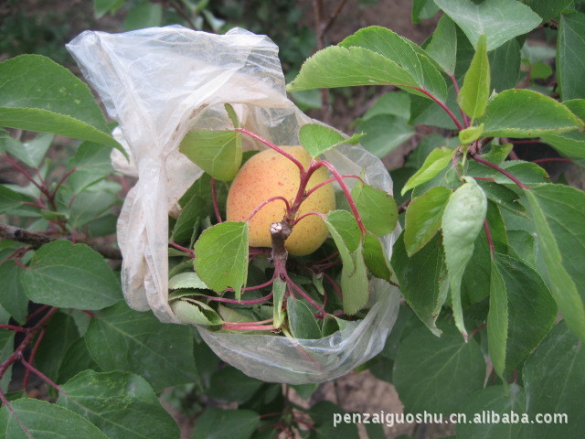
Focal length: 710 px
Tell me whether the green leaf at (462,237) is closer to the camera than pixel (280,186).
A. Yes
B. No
A

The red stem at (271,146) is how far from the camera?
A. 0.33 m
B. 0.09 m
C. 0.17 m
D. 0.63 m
A

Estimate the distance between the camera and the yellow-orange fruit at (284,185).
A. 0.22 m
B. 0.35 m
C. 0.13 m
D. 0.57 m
B

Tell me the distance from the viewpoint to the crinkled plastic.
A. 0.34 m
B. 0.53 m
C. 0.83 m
A

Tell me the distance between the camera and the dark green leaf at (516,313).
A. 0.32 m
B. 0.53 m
A

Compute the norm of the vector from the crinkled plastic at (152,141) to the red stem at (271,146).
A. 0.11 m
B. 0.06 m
B

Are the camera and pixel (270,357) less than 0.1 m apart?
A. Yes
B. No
B

